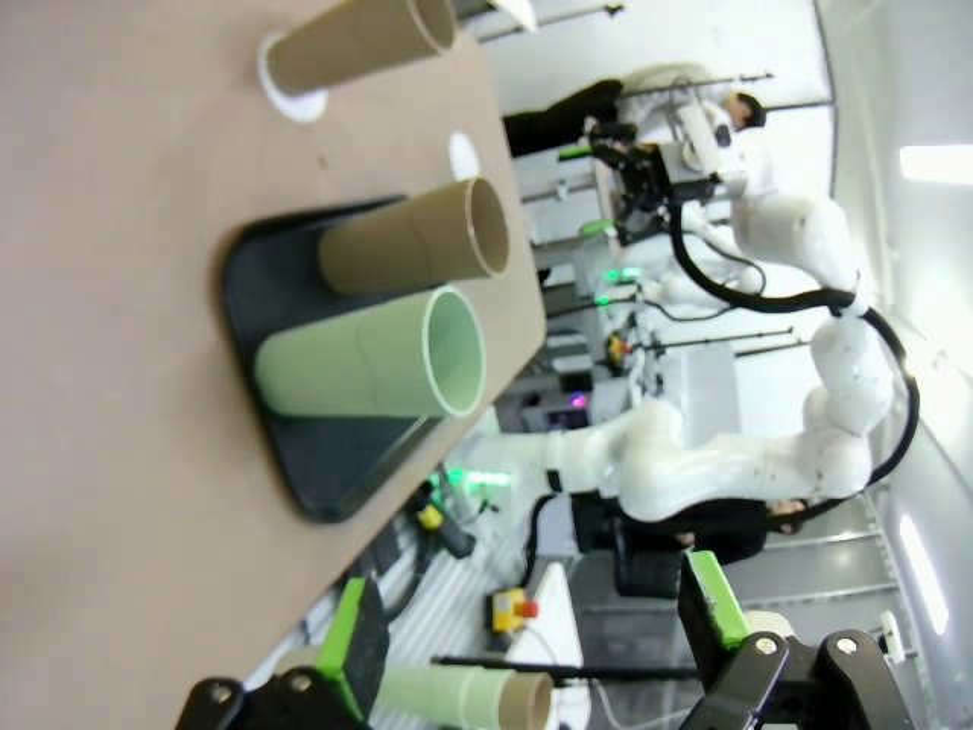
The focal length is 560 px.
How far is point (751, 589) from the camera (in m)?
3.211
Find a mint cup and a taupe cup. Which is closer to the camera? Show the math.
Mint cup: pixel (400, 358), depth: about 33.2 cm
Taupe cup: pixel (441, 236), depth: about 41.5 cm
Comparison: 33.2 < 41.5
Closer: mint cup
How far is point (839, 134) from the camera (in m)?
3.148
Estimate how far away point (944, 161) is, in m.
2.271
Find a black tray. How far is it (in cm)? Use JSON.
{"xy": [336, 460], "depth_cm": 48.2}
